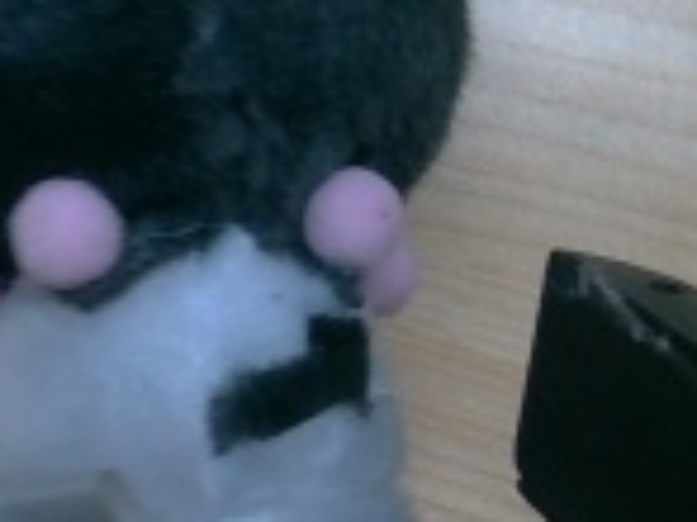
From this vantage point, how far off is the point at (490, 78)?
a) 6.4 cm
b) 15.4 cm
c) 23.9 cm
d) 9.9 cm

b)

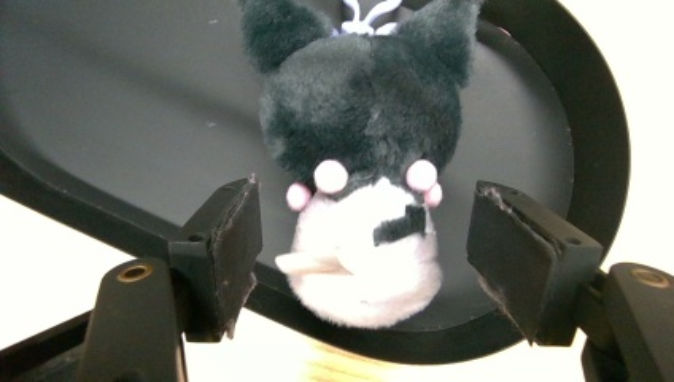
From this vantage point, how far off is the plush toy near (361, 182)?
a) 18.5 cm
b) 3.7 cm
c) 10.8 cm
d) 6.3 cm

c)

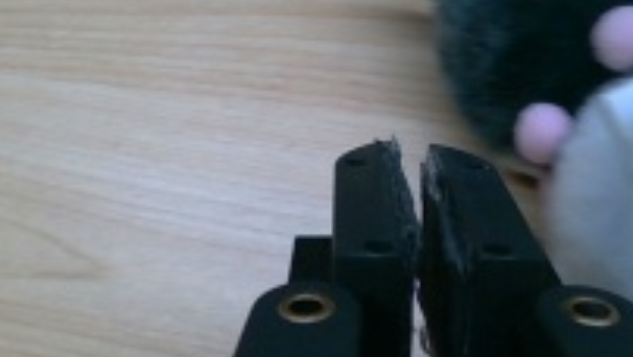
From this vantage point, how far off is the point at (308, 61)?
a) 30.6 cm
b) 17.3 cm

b)

